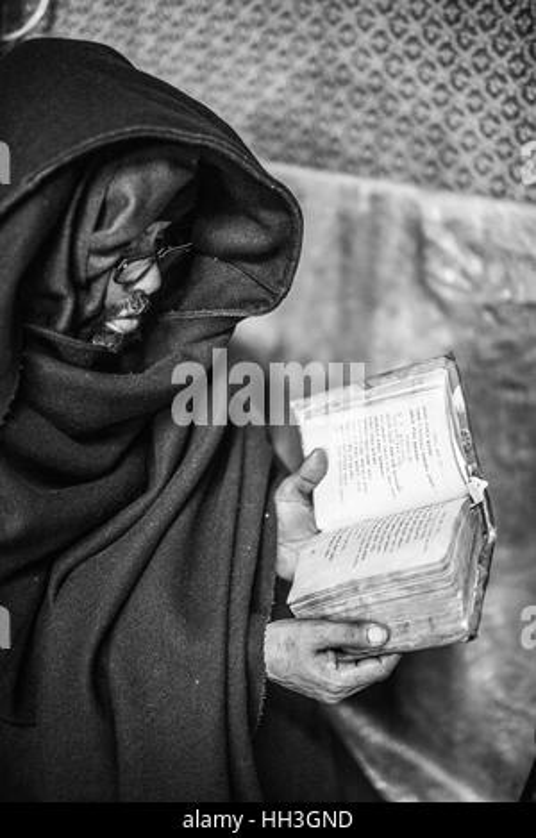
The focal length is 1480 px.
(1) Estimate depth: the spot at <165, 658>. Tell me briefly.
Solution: The spot at <165, 658> sits about 1.14 meters away.
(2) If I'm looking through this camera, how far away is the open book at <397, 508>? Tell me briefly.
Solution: Roughly 1.12 meters from the viewpoint.
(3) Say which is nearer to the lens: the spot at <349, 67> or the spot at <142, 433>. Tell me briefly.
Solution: Closer: the spot at <142, 433>
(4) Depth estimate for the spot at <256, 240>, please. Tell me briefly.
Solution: About 1.23 meters from the camera.
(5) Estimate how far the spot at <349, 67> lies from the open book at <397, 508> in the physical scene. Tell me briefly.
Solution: Around 0.60 meters.
